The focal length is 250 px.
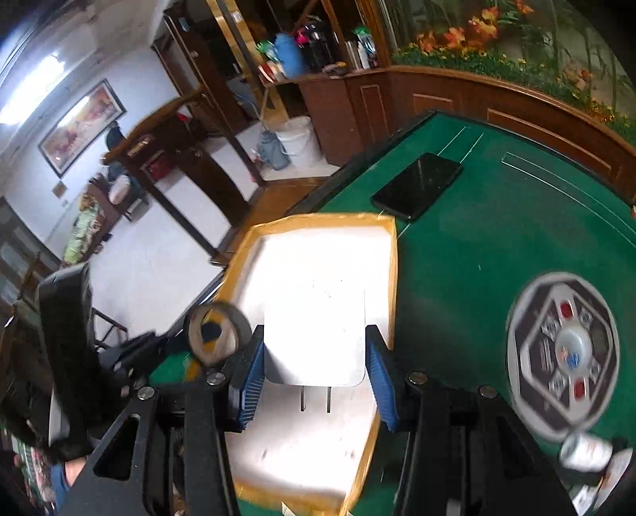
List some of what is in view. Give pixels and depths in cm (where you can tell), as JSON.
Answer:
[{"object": "black phone", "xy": [417, 187], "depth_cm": 31.6}, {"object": "white plug adapter", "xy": [314, 337], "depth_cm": 10.5}, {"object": "green felt table", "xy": [457, 258], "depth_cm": 24.6}, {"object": "round control panel", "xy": [565, 353]}, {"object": "tape roll", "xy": [239, 318]}, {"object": "tray", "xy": [318, 218], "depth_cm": 27.8}]

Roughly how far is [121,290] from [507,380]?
2722 mm

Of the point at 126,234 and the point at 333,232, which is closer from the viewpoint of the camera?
the point at 333,232

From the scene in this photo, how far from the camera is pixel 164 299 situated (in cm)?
155.4

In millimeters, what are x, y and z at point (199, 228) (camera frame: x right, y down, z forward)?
(-1005, -330, 1910)

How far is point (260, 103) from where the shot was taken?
1823mm

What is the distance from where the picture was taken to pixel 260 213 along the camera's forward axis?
845 millimetres

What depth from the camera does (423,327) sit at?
219 mm

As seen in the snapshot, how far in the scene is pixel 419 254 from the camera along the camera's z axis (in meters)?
0.266

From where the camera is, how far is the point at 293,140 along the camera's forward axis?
1.673 metres

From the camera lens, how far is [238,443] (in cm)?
19.5

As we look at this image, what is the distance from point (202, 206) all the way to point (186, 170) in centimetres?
166.8

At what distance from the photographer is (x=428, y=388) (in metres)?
0.068

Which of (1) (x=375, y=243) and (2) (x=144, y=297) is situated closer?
(1) (x=375, y=243)

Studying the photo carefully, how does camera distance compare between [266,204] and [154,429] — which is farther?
[266,204]

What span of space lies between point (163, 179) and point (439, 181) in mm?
3789

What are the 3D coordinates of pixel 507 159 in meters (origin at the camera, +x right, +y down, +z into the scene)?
(0.340, -0.192, 0.306)

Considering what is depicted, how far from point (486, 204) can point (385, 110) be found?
3.977ft
